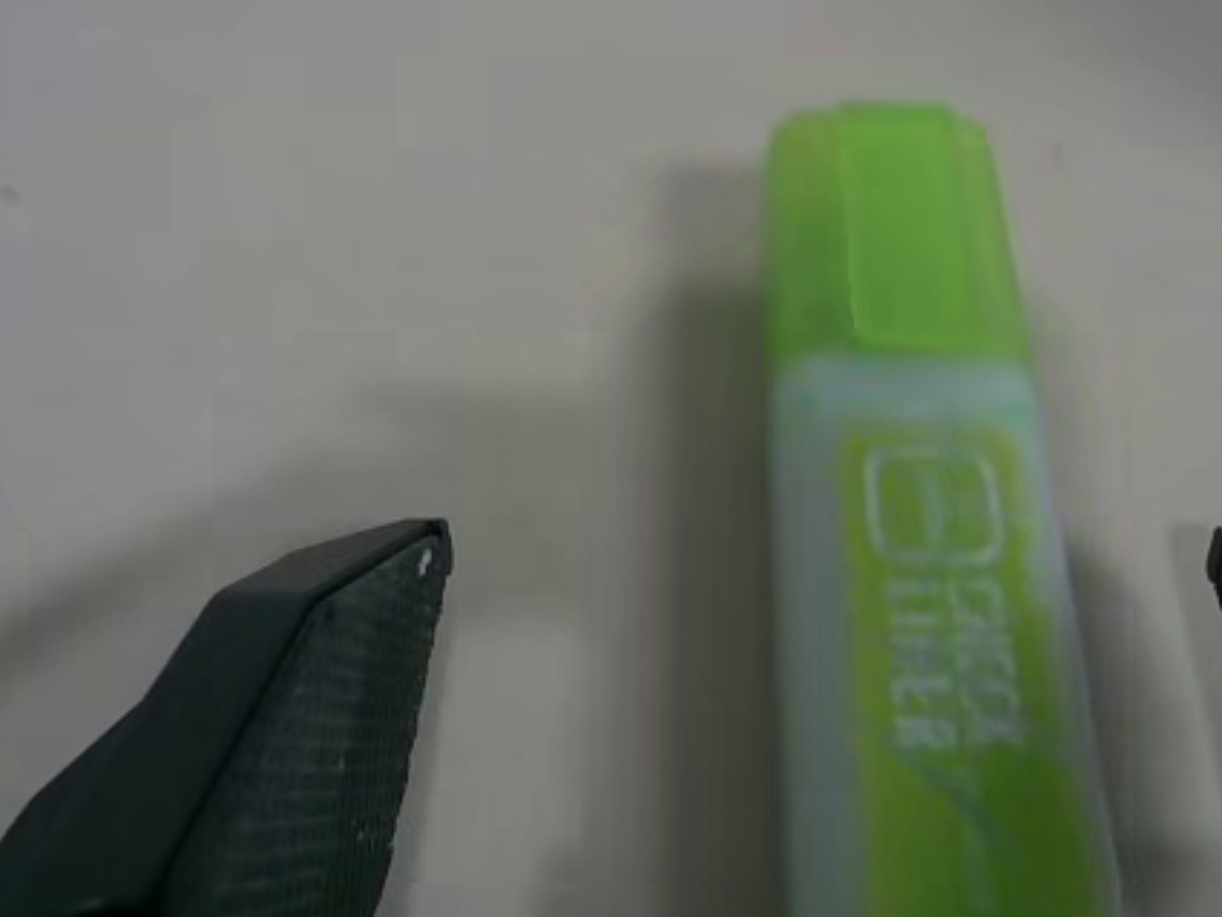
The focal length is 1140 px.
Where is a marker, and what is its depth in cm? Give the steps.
Pixel: (933, 639)
Opposite edges: (778, 639), (1074, 628)
Size in the image = √((1074 − 778)² + (639 − 628)²) = 296 px
Real size ≈ 2.3 cm
Distance = focal length × real size / size in the image = 1140 × 2.3 / 296 = 8.9 cm
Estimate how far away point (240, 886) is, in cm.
6.3
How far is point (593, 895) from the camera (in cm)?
9.5
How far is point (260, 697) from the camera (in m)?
0.066
